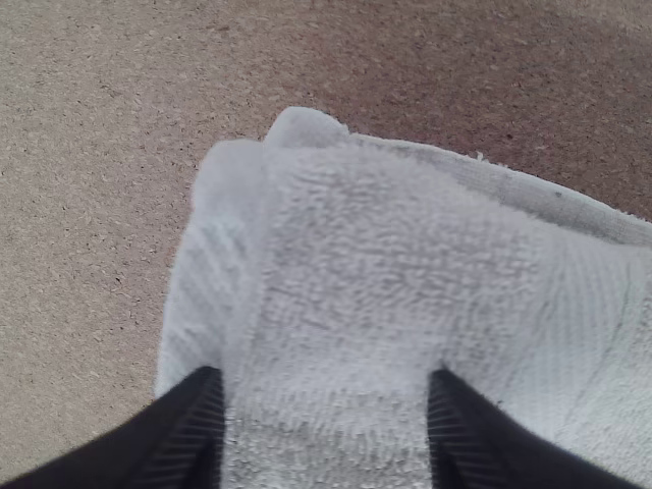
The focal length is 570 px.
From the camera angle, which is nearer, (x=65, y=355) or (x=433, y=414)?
(x=433, y=414)

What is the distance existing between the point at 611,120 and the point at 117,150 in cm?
13.9

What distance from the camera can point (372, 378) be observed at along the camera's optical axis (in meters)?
0.12

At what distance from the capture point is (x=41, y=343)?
15.5 cm

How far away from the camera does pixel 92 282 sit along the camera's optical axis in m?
0.15

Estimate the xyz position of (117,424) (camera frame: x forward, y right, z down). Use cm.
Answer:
(15.8, -6.8, 5.3)

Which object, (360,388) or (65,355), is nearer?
(360,388)

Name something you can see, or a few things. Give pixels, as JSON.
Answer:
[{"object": "towel", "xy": [377, 265]}]

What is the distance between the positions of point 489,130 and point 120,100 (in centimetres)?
10.0

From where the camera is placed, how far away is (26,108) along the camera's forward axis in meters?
0.14

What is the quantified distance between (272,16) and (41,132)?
2.98 inches

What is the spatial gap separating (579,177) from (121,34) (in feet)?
0.44

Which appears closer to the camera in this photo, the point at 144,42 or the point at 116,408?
the point at 144,42

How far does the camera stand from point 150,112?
14.0 centimetres

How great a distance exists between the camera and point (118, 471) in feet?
0.18

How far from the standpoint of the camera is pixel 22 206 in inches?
5.75

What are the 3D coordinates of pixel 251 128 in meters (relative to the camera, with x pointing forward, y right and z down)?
(0.141, -0.021, -0.033)

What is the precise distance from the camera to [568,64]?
0.14m
